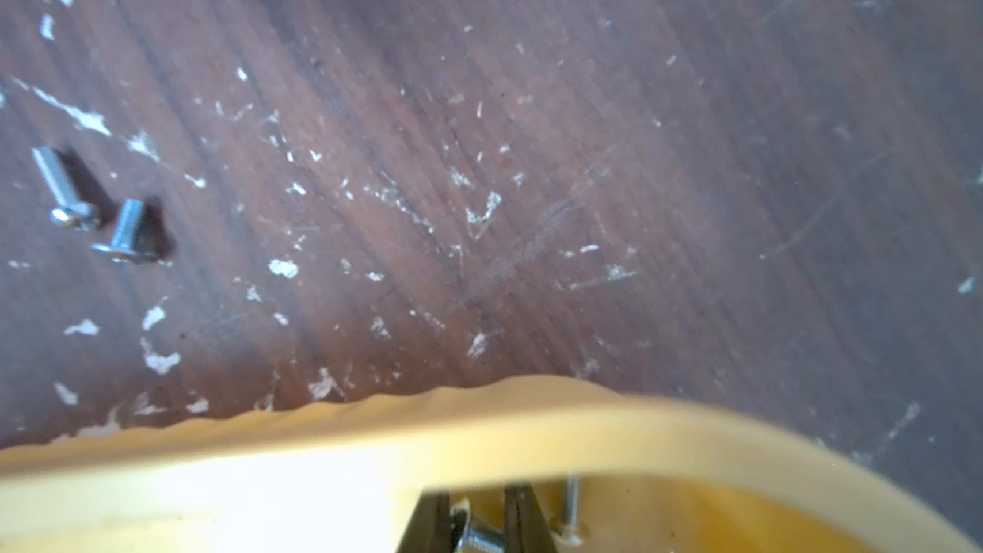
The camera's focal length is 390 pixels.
The forward distance from the fingertips along the tool axis to the long screw @ (61, 187) is four centimetres.
The short screw @ (126, 236) is positioned to the gripper's left.
For a straight-on approach to the long screw @ (61, 187), shift the end effector eleven centimetres to the left and six centimetres up.
Ignoring sideways offset, the short screw @ (126, 236) is ahead of the fingertips along the gripper's axis by three centimetres.
The distance between the lens and the crosswise screw @ (479, 537) is ten centimetres.
